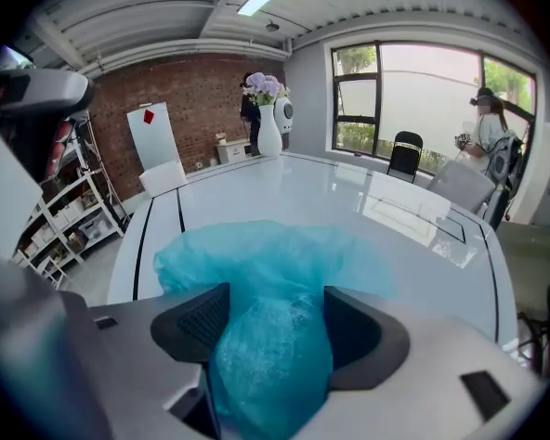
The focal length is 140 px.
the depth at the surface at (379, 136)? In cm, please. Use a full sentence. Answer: In camera coordinates, the surface at (379, 136) has a depth of 196.4 centimetres.
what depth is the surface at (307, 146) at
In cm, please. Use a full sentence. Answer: In this image, the depth of the surface at (307, 146) is roughly 302.7 centimetres.
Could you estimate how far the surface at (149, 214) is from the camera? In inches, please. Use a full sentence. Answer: The camera sees the surface at (149, 214) at a depth of 9.8 inches.
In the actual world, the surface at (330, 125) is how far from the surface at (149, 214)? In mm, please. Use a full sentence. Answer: From the surface at (330, 125) to the surface at (149, 214) it is 3274 millimetres.
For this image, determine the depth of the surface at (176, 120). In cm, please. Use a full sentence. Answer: In camera coordinates, the surface at (176, 120) has a depth of 176.1 centimetres.
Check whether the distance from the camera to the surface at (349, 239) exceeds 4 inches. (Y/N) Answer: Y
